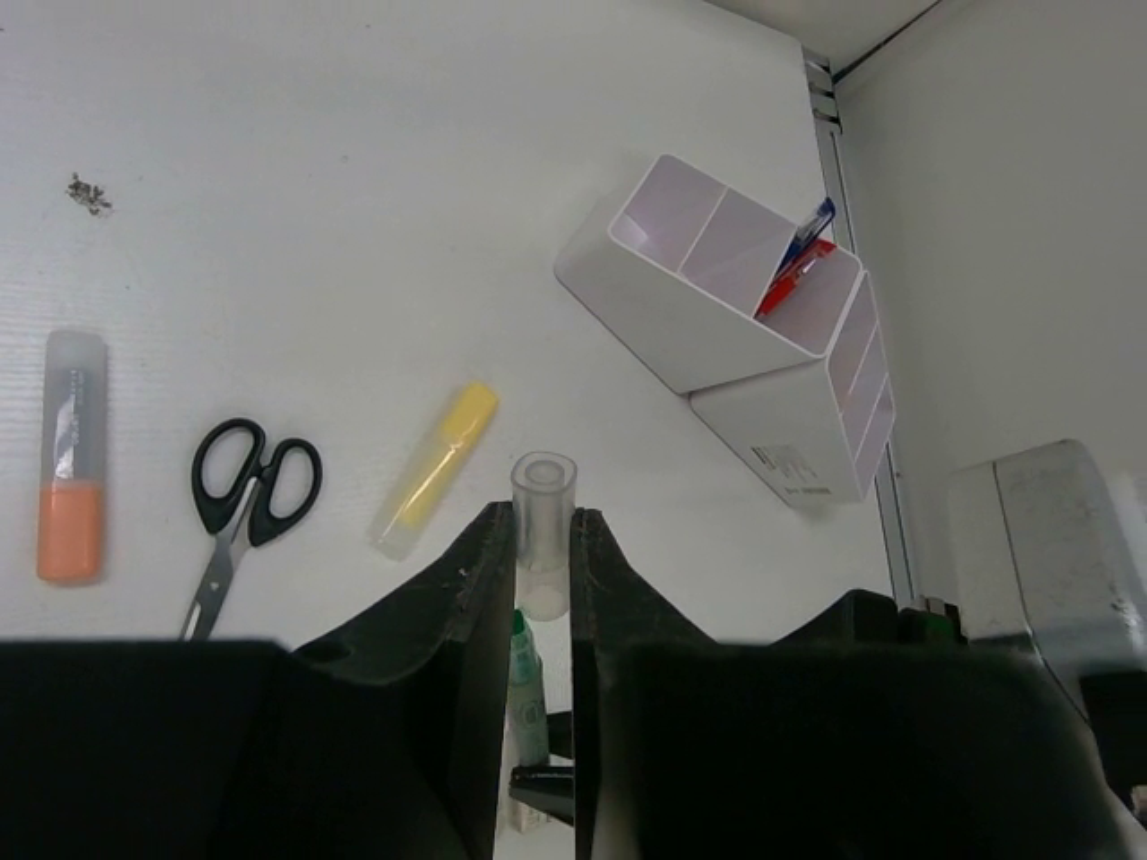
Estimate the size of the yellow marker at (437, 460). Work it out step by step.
Physical size: about 11.7 cm
Edge pixels: (382, 550), (484, 386)
Size in the image = sqrt((484 - 382)^2 + (550 - 386)^2) = 193 px
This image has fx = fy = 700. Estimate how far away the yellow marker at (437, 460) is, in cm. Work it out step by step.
Depth = focal length * physical size / size in the image = 700 * 11.7 / 193 = 42.4 cm
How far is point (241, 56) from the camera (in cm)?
40.3
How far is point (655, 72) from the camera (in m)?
0.59
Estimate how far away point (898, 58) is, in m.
0.73
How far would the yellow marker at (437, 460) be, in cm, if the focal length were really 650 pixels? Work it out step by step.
Depth = focal length * physical size / size in the image = 650 * 11.7 / 193 = 39.4 cm
